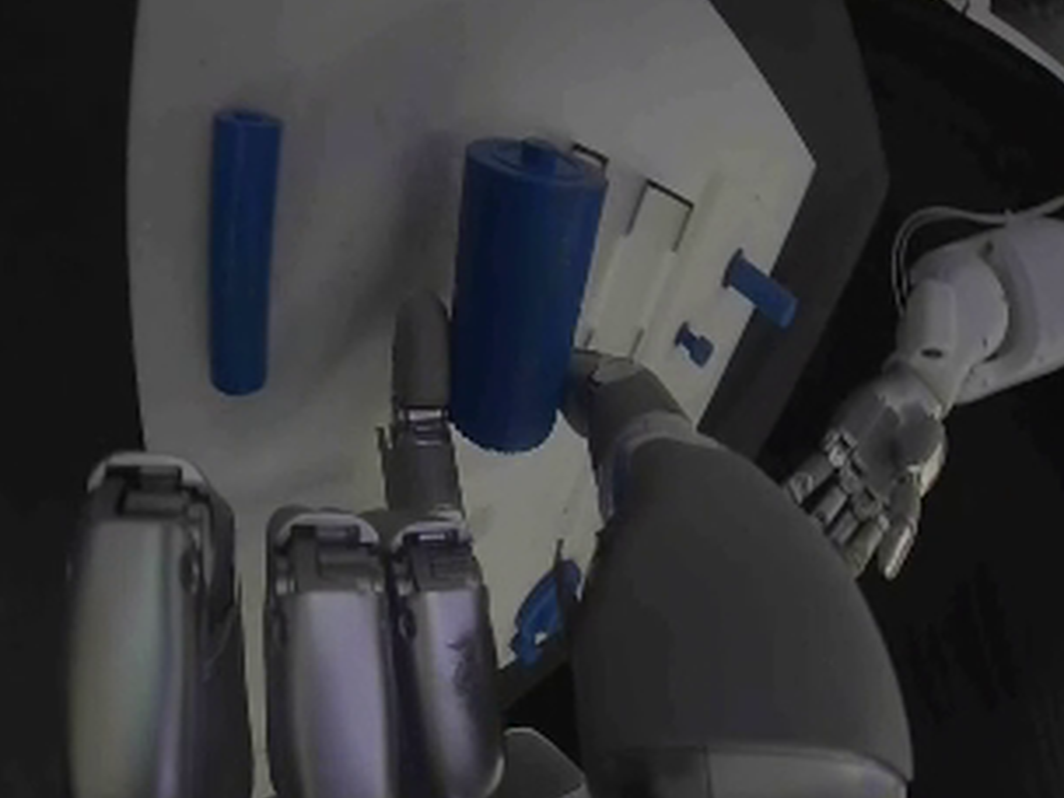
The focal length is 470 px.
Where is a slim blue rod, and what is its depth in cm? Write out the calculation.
Location: (243, 250)
Edges: (233, 394), (247, 111)
Span in pixels = sqrt((247 - 233)^2 + (394 - 111)^2) = 283 px
Actual span: about 5.2 cm
Depth = focal length * actual span / span in pixels = 470 * 5.2 / 283 = 8.6 cm
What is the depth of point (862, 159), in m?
0.360
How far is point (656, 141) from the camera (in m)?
0.170
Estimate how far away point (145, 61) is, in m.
0.064
